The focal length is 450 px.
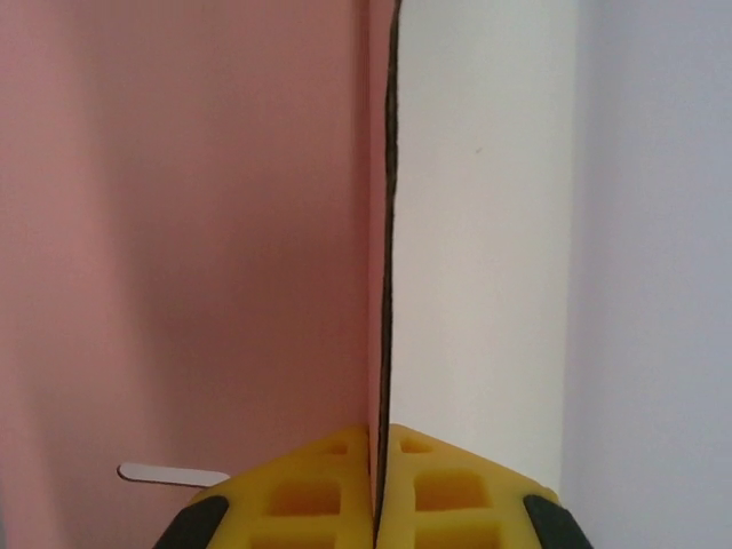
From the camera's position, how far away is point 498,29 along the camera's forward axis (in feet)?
0.889

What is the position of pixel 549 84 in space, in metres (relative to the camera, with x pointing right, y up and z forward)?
(0.138, 0.145, 0.337)

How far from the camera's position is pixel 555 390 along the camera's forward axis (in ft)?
1.463

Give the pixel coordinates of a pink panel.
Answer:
(183, 228)

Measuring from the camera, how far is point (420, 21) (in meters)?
0.217

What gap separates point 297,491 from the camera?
0.071 m

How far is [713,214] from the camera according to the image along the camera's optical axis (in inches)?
14.88

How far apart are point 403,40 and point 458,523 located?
207 mm

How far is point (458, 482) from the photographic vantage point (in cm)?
7.1

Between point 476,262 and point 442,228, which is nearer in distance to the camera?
point 442,228

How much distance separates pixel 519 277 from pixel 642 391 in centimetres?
23.9

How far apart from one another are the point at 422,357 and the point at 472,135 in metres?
0.135

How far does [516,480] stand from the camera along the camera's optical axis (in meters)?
0.068

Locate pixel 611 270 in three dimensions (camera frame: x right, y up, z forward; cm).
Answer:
(24.7, 0.4, 45.0)

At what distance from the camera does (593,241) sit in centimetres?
45.4

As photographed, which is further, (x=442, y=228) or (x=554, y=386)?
(x=554, y=386)

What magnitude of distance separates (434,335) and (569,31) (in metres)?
0.274

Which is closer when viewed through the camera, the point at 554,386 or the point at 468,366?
the point at 468,366
